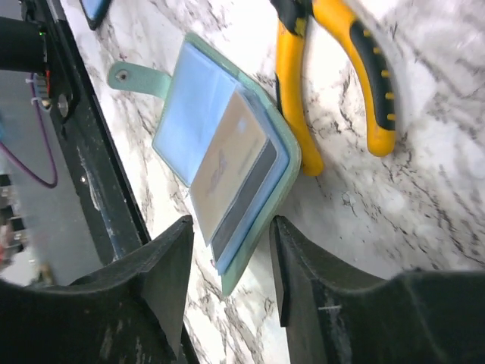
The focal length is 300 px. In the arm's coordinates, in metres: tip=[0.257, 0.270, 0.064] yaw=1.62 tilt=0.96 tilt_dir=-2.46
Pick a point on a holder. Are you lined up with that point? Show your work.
Holder: at (171, 113)
Going straight down, the gripper lands at: (251, 217)
Offset right in the picture ≈ -0.101 m
Offset up in the picture ≈ 0.062 m
Picture right, in the arm's axes = (cos(yaw), sin(yaw)) = (cos(1.62), sin(1.62)) = (-0.049, 0.999)
Picture up, in the arm's axes = (-sin(yaw), cos(yaw)) = (-0.999, -0.049)
Move = offset right × picture right + offset up × picture up = -0.101 × (-0.049, 0.999) + 0.062 × (-0.999, -0.049) = (-0.057, -0.104) m
Target = tip + move = (0.257, 0.270) + (-0.057, -0.104) = (0.200, 0.166) m
Length of the move = √((-0.057)² + (-0.104)²) = 0.119 m
Lined up (within 0.02 m)? 0.119 ≥ 0.02, so no
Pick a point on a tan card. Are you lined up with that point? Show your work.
Tan card: at (228, 152)
Going straight down, the gripper lands at: (251, 217)
Offset right in the picture ≈ -0.029 m
Offset up in the picture ≈ 0.033 m
Picture right, in the arm's axes = (cos(yaw), sin(yaw)) = (cos(1.62), sin(1.62)) = (-0.049, 0.999)
Picture up, in the arm's axes = (-sin(yaw), cos(yaw)) = (-0.999, -0.049)
Move = offset right × picture right + offset up × picture up = -0.029 × (-0.049, 0.999) + 0.033 × (-0.999, -0.049) = (-0.032, -0.031) m
Target = tip + move = (0.257, 0.270) + (-0.032, -0.031) = (0.225, 0.239) m
Length of the move = √((-0.032)² + (-0.031)²) = 0.045 m
Lined up (within 0.02 m)? 0.045 ≥ 0.02, so no
